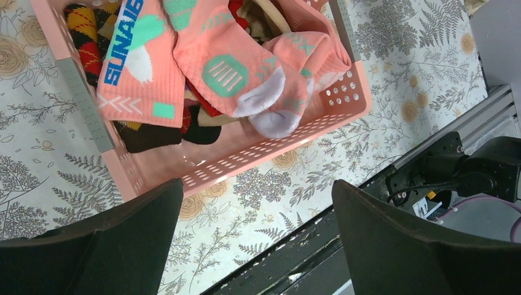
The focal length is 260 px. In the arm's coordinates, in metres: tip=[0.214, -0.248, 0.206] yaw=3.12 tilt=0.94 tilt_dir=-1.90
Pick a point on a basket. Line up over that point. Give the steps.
Basket: at (203, 164)
Spot straight below the gripper: (200, 166)
Offset right in the picture ~ 0.006 m
Offset up in the picture ~ 0.001 m
Picture right, in the arm's axes = (cos(yaw), sin(yaw)) = (cos(3.12), sin(3.12)) = (-1.000, 0.022)
Picture up, in the arm's axes = (-sin(yaw), cos(yaw)) = (-0.022, -1.000)
Move = offset right * picture right + offset up * picture up = 0.006 * (-1.000, 0.022) + 0.001 * (-0.022, -1.000) = (-0.006, -0.001) m
Goal = tip + move = (0.214, -0.248) + (-0.006, -0.001) = (0.208, -0.249) m
Length of the move = sqrt((-0.006)**2 + (-0.001)**2) = 0.006 m
Lined up to begin with (within 0.02 m)? 0.006 < 0.02, so yes
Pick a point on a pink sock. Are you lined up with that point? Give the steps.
Pink sock: at (142, 78)
Spot straight below the gripper: (200, 166)
Offset right in the picture ~ -0.065 m
Offset up in the picture ~ 0.089 m
Picture right, in the arm's axes = (cos(yaw), sin(yaw)) = (cos(3.12), sin(3.12)) = (-1.000, 0.022)
Picture up, in the arm's axes = (-sin(yaw), cos(yaw)) = (-0.022, -1.000)
Move = offset right * picture right + offset up * picture up = -0.065 * (-1.000, 0.022) + 0.089 * (-0.022, -1.000) = (0.063, -0.090) m
Goal = tip + move = (0.214, -0.248) + (0.063, -0.090) = (0.277, -0.338) m
Length of the move = sqrt(0.063**2 + (-0.090)**2) = 0.110 m
Lined up (within 0.02 m)? 0.110 >= 0.02, so no
